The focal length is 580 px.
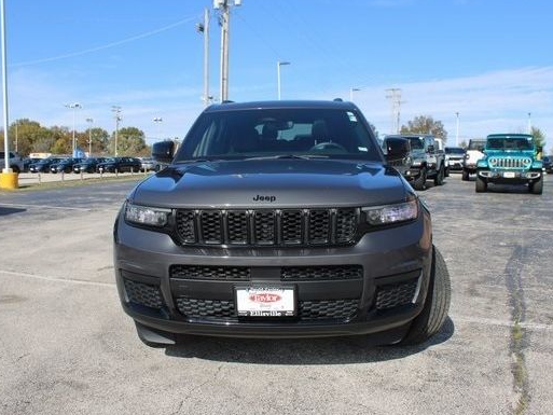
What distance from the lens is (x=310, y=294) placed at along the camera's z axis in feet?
9.67

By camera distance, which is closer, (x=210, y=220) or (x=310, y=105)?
(x=210, y=220)

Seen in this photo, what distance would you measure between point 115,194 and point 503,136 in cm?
1275

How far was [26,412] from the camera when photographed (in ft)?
9.26

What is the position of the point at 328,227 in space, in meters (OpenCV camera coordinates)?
(0.27, 0.11, 3.05)

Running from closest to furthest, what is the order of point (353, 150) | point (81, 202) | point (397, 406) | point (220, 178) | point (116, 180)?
1. point (397, 406)
2. point (220, 178)
3. point (353, 150)
4. point (81, 202)
5. point (116, 180)

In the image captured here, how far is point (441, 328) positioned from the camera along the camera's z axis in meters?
4.12

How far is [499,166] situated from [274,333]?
16519mm

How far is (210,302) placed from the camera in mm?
3051

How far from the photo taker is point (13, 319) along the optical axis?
4.39 metres

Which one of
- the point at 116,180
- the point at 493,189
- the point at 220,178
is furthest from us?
the point at 116,180

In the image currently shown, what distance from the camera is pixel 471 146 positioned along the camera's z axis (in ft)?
82.0

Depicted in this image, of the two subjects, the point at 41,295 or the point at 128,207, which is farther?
the point at 41,295

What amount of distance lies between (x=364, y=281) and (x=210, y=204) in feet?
2.95

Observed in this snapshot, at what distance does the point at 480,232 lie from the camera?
9269 mm

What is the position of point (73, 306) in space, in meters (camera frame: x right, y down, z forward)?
(-1.67, 0.81, 4.75)

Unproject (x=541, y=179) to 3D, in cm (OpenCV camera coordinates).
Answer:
(801, -85, 1782)

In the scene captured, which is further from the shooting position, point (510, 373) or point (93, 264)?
point (93, 264)

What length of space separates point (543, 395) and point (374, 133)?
8.13ft

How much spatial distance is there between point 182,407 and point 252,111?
2.71m

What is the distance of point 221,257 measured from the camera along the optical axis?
117 inches

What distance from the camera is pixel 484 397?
3004 millimetres

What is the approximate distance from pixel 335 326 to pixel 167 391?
0.95m
